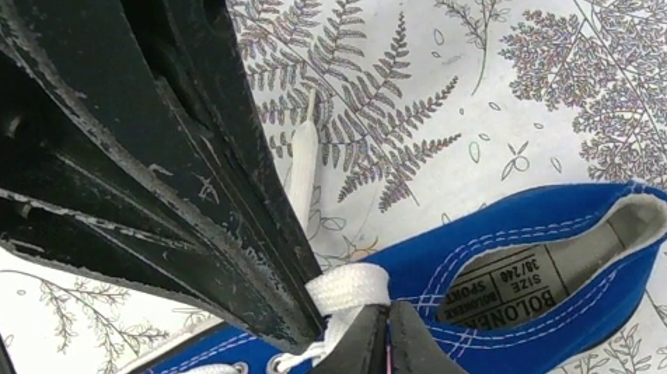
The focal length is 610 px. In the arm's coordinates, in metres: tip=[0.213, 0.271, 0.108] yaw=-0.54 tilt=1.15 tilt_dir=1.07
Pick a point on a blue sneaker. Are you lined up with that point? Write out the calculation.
Blue sneaker: pixel (519, 279)
Where the gripper would land if it went straight down: (411, 353)
Offset right in the image ≈ 0.043 m
Offset up in the image ≈ 0.026 m
Image right, in the arm's axes = (cos(yaw), sin(yaw)) = (cos(-0.54), sin(-0.54)) = (0.858, -0.514)
Image up, in the arm's axes = (-sin(yaw), cos(yaw)) = (0.514, 0.858)
Move = offset right × image right + offset up × image up = 0.043 × (0.858, -0.514) + 0.026 × (0.514, 0.858) = (0.050, 0.000) m
New position = tip + move = (0.213, 0.271) + (0.050, 0.000) = (0.263, 0.271) m
Length of the move = √(0.050² + 0.000²) = 0.050 m
Lined up (within 0.02 m)? 0.050 ≥ 0.02, so no
